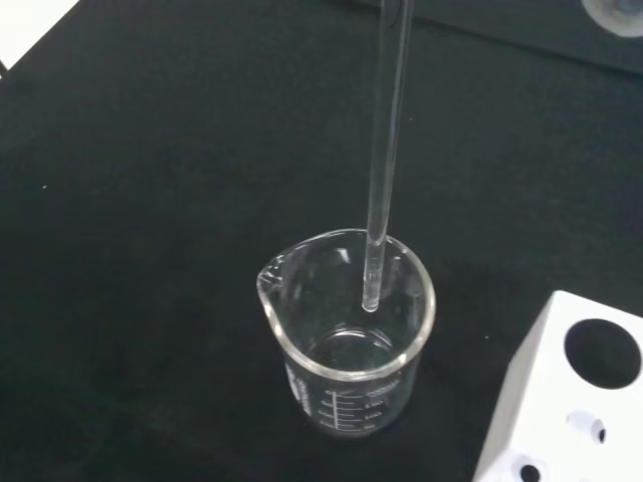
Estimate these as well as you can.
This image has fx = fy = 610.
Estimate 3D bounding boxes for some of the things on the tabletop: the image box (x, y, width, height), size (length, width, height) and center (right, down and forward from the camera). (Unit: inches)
clear glass beaker: [257, 229, 178, 208], [2.6, 2.6, 3.9], [0.5, 2.0, 11.4] in

